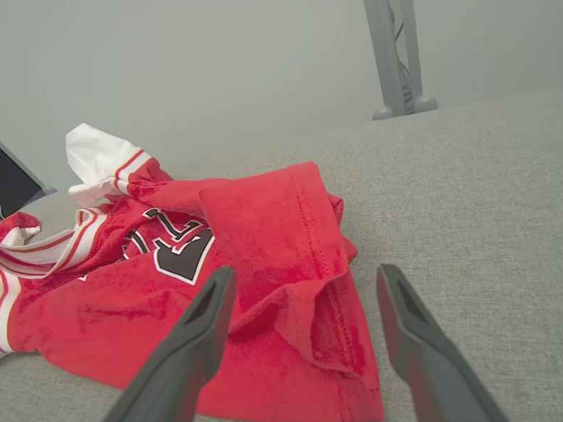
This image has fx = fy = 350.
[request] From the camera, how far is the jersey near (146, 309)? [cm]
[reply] 23.7 cm
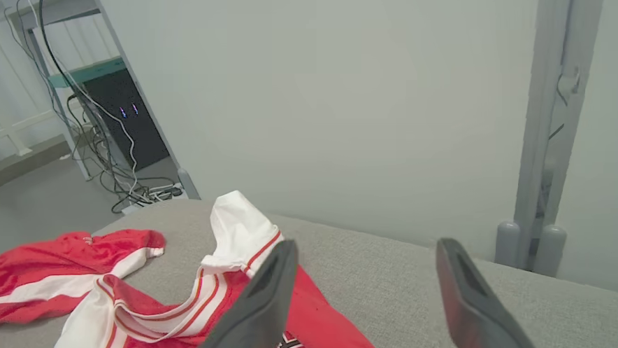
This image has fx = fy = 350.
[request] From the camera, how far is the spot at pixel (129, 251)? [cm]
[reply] 47.1 cm
